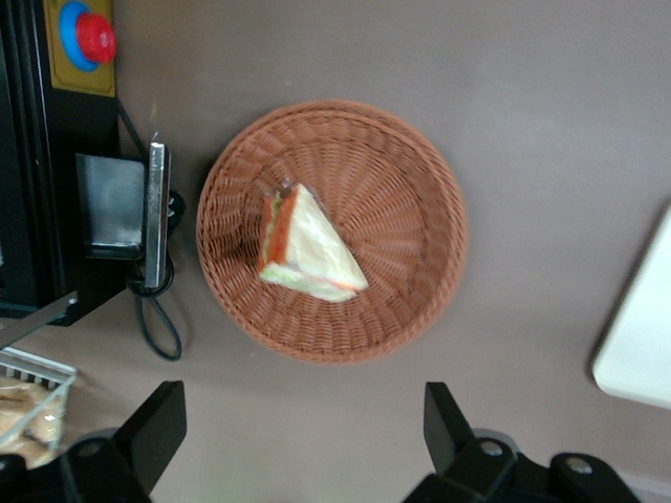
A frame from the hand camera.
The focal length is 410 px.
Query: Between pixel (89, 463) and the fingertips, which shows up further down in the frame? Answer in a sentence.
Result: In the frame, pixel (89, 463) appears further down.
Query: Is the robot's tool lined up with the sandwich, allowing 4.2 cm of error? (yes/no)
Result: yes
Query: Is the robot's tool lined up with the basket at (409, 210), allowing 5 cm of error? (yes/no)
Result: no
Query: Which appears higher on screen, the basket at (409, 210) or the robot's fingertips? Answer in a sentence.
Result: The basket at (409, 210) is higher in the picture.
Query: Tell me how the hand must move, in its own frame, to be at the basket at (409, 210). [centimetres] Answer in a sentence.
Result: Go 9.5 cm right, 5.5 cm up and 31.5 cm forward.
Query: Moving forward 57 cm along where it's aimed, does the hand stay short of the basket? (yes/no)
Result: no
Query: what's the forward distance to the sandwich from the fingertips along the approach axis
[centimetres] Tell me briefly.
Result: 24.4 cm forward.
